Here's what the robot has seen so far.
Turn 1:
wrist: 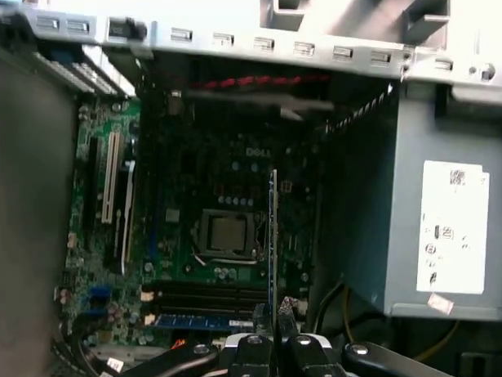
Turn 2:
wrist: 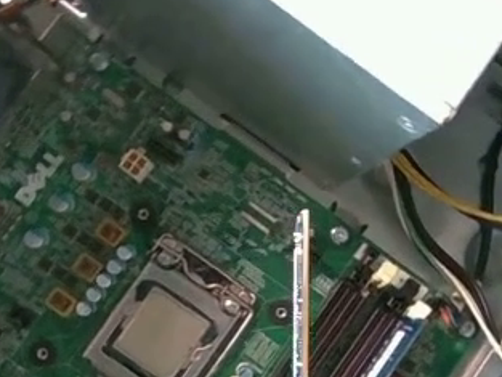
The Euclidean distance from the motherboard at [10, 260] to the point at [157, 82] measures 4in.
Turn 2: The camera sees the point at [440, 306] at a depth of 11in.
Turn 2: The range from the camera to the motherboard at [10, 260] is 11in.
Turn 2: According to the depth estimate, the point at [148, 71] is 12in from the camera.
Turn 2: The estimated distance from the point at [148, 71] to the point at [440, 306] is 7in.
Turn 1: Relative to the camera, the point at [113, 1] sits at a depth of 13in.
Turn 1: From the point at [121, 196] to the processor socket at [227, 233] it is 4in.
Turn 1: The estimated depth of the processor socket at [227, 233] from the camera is 13in.
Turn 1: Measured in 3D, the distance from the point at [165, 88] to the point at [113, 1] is 6in.
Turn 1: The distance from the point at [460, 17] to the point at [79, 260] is 19in.
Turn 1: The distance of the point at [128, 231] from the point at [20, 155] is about 4in.
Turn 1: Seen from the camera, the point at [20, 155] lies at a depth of 10in.
